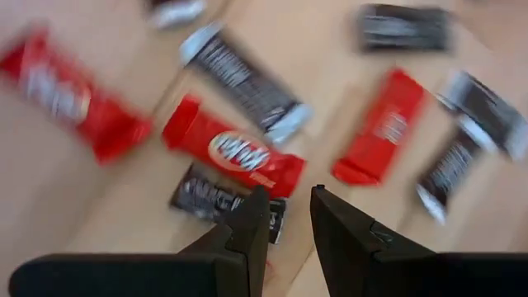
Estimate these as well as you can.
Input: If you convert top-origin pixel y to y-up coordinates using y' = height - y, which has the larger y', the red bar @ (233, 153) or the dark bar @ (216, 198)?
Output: the red bar
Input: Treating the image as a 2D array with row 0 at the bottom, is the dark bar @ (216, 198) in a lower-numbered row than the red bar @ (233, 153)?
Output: yes
